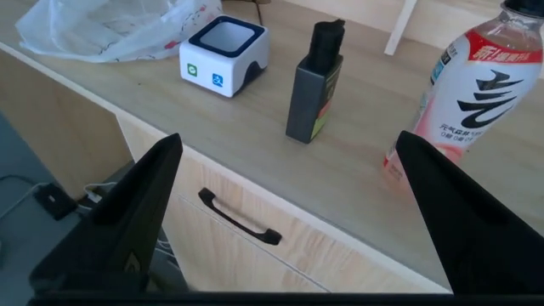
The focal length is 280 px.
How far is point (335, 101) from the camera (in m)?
0.420
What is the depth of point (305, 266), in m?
0.377
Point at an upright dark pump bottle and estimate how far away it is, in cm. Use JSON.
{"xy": [316, 85], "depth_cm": 28.7}
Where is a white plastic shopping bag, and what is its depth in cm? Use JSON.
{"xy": [110, 30], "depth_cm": 50.6}
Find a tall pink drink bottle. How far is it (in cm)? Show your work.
Position in the image: (476, 93)
Edge pixels: (453, 42), (515, 105)
Size in pixels = √((515 − 453)² + (105 − 42)²) = 88 px
Real size ≈ 6.6 cm
Depth = focal length × real size ÷ size in pixels = 280 × 6.6 ÷ 88 = 21.0 cm
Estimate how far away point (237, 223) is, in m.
0.370
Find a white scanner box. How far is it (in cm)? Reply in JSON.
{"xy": [223, 55], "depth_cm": 37.7}
